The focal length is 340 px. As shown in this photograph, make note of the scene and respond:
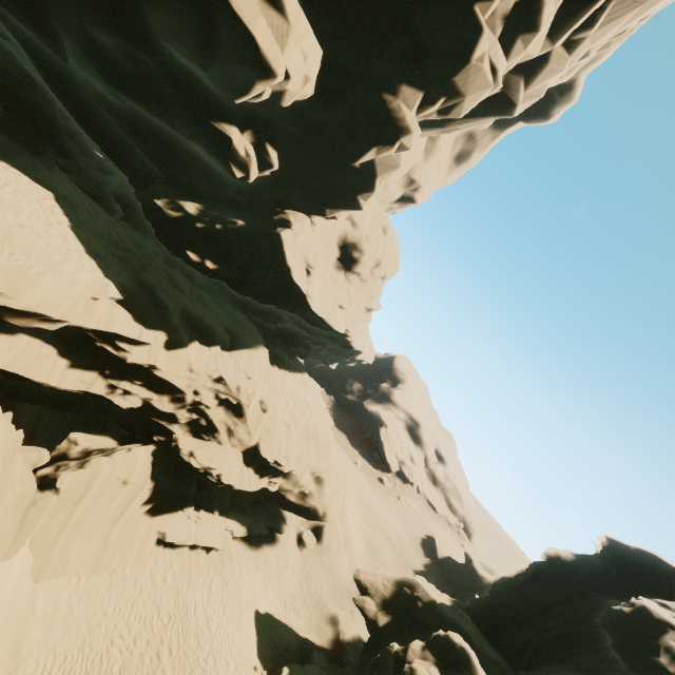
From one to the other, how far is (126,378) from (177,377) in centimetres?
202

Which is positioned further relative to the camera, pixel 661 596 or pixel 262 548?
pixel 262 548

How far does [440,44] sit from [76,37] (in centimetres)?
1306

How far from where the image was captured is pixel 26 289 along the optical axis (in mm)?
9430

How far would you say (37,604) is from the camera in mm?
10953

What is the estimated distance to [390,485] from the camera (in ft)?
188

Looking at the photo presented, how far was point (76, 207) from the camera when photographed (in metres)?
14.7

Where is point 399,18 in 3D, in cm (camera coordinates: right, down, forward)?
(221, -1145, 1211)

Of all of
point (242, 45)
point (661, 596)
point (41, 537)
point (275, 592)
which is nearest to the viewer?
point (242, 45)

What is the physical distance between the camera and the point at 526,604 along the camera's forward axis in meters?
20.0

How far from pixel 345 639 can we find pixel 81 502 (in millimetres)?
19583

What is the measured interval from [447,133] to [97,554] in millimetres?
28730

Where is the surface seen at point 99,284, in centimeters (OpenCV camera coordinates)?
(-860, -193, 1221)

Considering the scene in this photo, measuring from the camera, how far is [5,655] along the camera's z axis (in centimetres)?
986

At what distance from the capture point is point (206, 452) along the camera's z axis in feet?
53.3

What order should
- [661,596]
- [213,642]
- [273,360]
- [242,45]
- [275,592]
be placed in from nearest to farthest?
[242,45] < [213,642] < [661,596] < [275,592] < [273,360]

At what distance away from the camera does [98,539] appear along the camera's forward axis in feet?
43.3

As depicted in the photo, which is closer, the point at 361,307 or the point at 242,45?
the point at 242,45

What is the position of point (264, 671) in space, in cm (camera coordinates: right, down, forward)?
(-350, 1592, 1609)

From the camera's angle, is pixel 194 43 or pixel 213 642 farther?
pixel 213 642

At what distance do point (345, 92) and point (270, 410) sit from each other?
629 inches

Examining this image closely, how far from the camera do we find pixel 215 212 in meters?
16.3

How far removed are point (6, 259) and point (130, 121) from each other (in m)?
9.25
